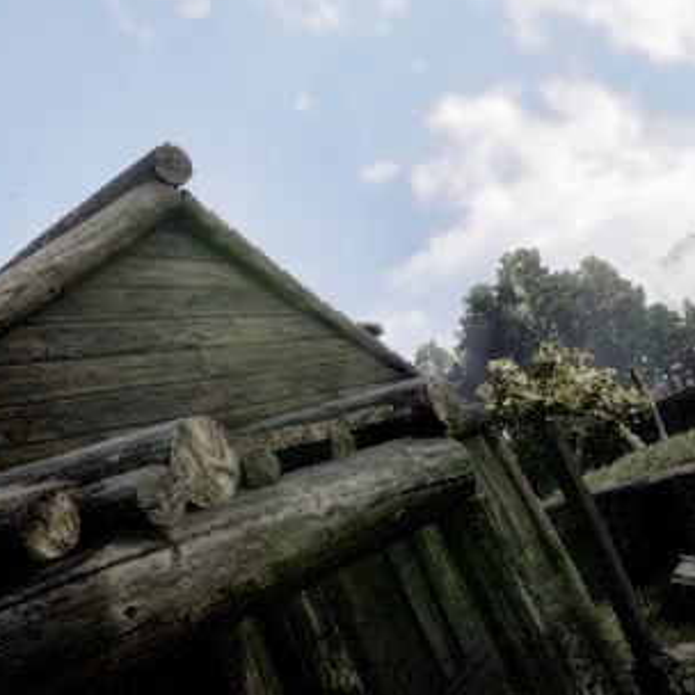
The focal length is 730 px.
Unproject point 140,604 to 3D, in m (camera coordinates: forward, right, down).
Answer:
(3.10, -0.78, 0.96)

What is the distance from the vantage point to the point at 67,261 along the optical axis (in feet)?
20.1

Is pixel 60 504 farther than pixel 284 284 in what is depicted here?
No

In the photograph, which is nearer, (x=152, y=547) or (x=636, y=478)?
(x=152, y=547)

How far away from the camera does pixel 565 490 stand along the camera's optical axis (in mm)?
11609

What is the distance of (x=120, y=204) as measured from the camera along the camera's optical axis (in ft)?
22.0

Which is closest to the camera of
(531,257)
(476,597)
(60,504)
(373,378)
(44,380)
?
(60,504)

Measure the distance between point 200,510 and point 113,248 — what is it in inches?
139

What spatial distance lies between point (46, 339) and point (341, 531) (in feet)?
10.3

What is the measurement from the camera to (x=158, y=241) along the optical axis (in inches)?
281

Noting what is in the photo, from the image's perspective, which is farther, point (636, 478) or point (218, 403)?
point (636, 478)

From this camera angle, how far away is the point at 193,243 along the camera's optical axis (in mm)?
7482

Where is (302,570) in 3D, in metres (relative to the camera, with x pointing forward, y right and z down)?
(3.90, -0.20, 1.08)

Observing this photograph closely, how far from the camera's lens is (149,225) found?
271 inches

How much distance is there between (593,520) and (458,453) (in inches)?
274

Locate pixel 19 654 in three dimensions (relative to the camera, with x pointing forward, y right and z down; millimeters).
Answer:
(2700, -1064, 979)

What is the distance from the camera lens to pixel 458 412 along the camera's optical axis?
5.62 meters

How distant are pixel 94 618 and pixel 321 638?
3.70 meters

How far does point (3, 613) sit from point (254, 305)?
17.6 feet

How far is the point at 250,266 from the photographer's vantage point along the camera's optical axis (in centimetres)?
791

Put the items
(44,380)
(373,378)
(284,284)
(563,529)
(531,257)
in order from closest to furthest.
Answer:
1. (44,380)
2. (284,284)
3. (373,378)
4. (563,529)
5. (531,257)

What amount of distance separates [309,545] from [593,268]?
238 ft

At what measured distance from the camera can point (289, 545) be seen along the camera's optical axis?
150 inches
